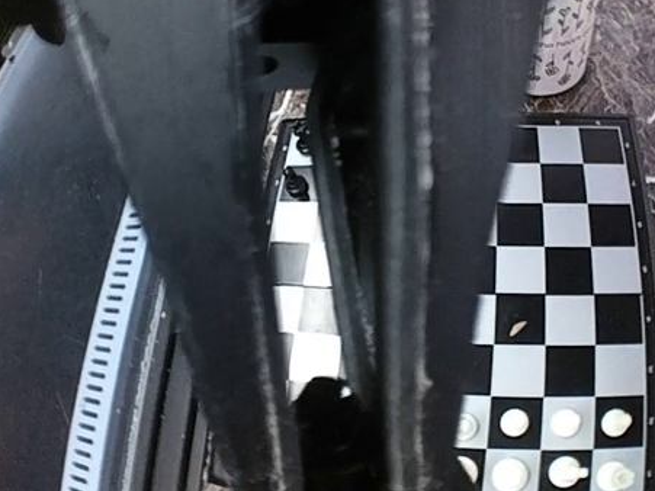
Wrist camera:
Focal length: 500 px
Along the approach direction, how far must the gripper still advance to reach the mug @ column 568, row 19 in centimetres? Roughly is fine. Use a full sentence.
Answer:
Only counting the approach direction, the mug @ column 568, row 19 is forward of the fingertip plane by 26 cm.
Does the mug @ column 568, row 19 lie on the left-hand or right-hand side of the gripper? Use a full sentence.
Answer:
The side of the gripper that the mug @ column 568, row 19 is on is the right.
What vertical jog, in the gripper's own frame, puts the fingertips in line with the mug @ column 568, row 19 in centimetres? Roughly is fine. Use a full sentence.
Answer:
In the wrist view, the vertical jog that puts the tool tip in line with the mug @ column 568, row 19 is 6 cm up.
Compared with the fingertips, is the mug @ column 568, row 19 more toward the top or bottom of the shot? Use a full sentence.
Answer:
The mug @ column 568, row 19 is nearer the top of the shot than the fingertips.
